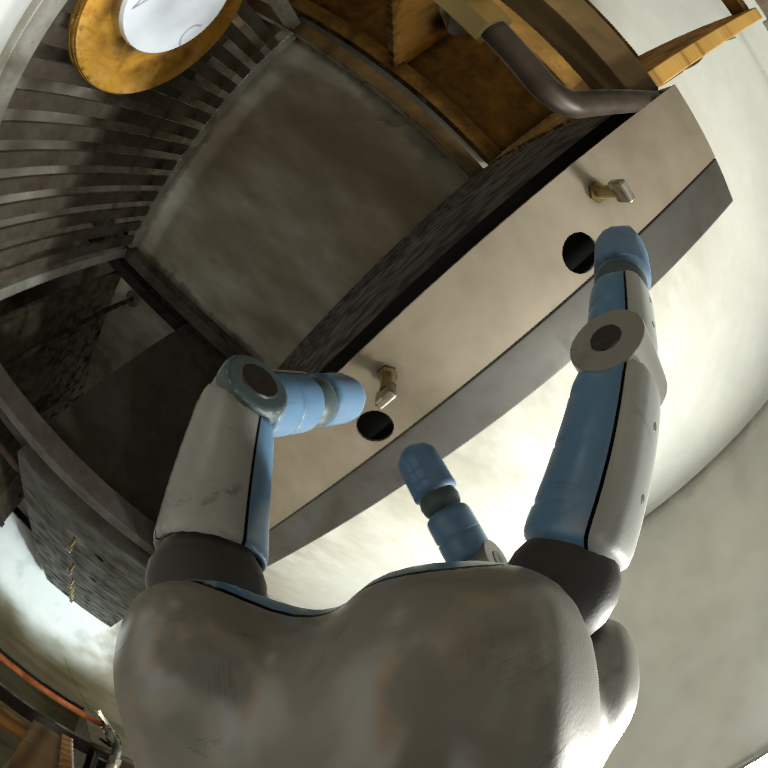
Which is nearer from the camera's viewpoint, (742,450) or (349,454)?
(349,454)

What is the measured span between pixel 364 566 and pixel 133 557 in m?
1.240

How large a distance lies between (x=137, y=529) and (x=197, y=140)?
89.0cm

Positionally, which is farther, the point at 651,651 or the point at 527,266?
the point at 651,651

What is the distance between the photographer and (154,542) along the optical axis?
0.047m

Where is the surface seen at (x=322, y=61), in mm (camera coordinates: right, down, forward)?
(-155, -814, 556)

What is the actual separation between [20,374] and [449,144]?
49.74 inches

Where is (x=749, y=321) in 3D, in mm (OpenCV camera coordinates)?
(1522, -260, 773)

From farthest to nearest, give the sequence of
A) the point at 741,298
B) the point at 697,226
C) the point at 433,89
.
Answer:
the point at 741,298 → the point at 433,89 → the point at 697,226

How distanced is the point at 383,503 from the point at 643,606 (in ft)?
4.414

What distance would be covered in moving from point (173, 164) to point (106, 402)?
0.616m

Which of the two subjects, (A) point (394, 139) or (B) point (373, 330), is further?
(A) point (394, 139)

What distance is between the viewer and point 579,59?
13.2cm

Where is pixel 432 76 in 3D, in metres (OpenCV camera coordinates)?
(0.114, -0.725, 0.548)

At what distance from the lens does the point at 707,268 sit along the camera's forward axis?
71.8cm

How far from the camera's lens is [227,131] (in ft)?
2.108

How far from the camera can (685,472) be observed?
1.139 m

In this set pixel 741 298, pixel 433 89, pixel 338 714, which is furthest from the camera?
pixel 741 298

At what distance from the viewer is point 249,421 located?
0.072m

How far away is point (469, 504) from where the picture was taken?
1203 millimetres

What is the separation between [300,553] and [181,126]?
5.464 ft

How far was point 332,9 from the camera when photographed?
448 mm

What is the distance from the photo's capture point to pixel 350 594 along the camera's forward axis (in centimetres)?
158.9
